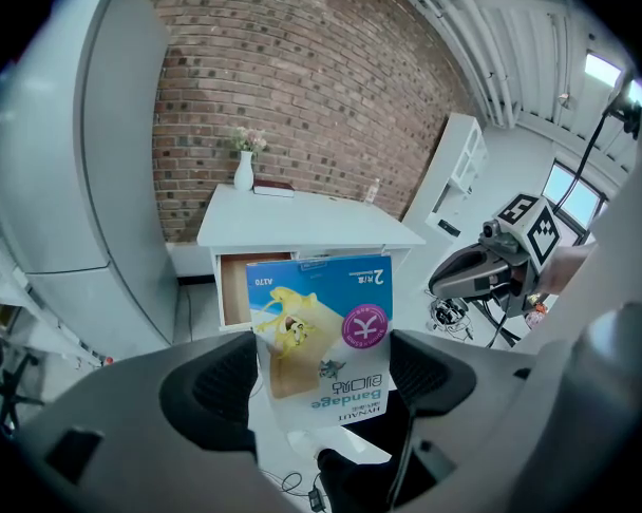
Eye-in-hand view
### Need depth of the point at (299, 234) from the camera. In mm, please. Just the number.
625

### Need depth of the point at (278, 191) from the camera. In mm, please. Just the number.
884

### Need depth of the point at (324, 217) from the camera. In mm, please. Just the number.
838

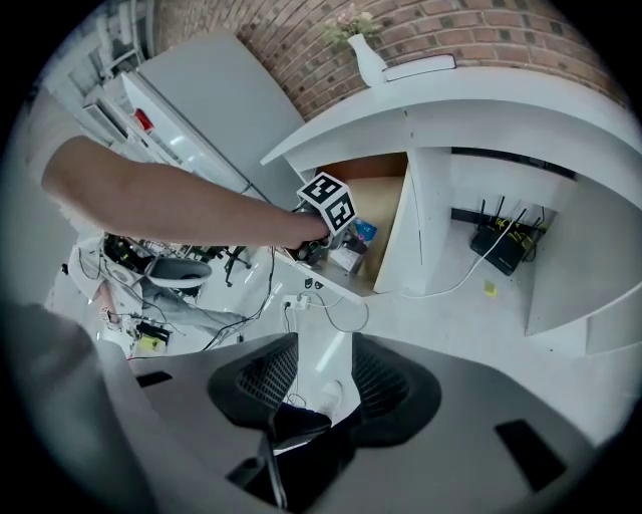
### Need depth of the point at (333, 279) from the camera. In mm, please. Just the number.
301

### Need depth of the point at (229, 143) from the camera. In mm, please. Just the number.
541

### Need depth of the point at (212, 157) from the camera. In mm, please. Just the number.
520

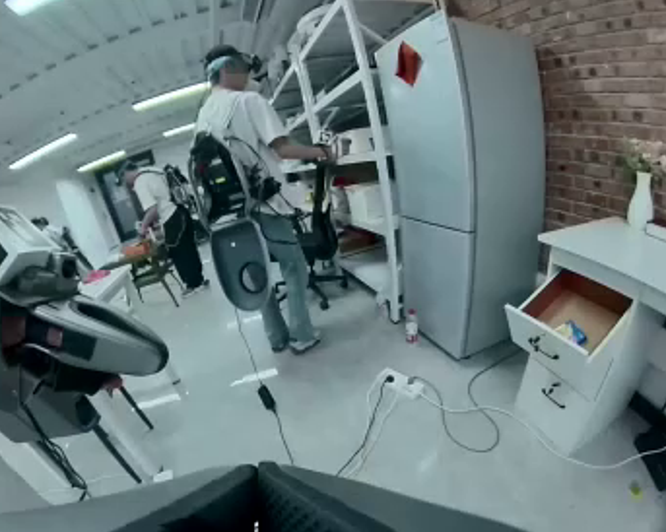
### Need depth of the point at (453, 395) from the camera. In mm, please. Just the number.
1394

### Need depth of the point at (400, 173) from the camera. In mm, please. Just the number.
1668

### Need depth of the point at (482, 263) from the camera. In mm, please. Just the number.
1431

